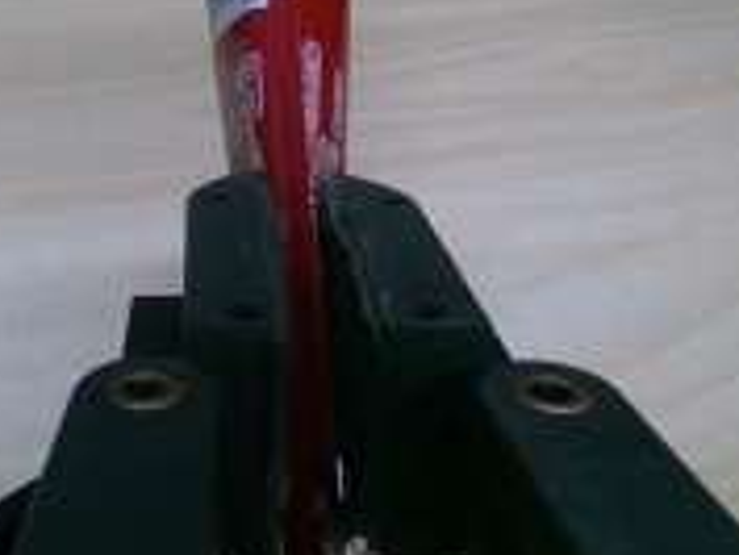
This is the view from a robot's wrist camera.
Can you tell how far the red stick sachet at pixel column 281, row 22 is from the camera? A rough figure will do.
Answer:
4 inches
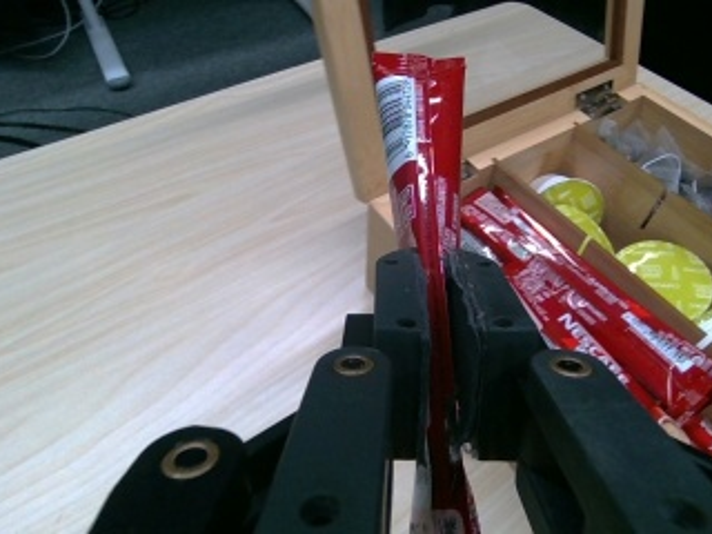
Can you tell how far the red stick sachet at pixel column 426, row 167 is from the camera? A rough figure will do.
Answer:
4 inches
